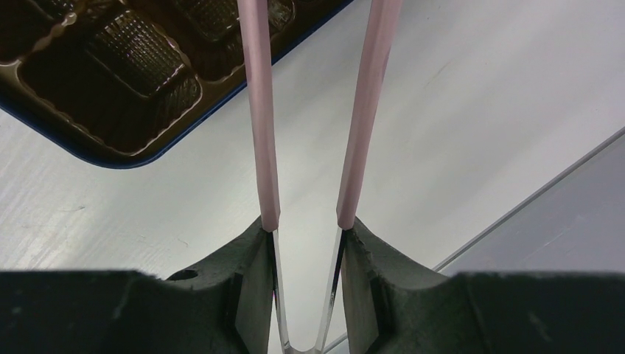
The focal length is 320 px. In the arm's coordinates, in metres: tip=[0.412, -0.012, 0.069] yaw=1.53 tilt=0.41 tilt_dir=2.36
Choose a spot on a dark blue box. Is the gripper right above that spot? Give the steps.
Dark blue box: at (111, 158)
Where the gripper would land: (281, 152)
Gap right in the picture ~ -0.073 m
Gap up in the picture ~ 0.039 m
Picture right, in the arm's axes = (cos(yaw), sin(yaw)) = (cos(1.53), sin(1.53)) = (0.041, 0.999)
Picture up, in the arm's axes = (-sin(yaw), cos(yaw)) = (-0.999, 0.041)
Move = gap right * picture right + gap up * picture up = -0.073 * (0.041, 0.999) + 0.039 * (-0.999, 0.041) = (-0.042, -0.071) m
Target = tip + move = (0.412, -0.012) + (-0.042, -0.071) = (0.370, -0.083) m
Length of the move = sqrt((-0.042)**2 + (-0.071)**2) = 0.082 m
Lined up (within 0.02 m)? 0.082 >= 0.02, so no
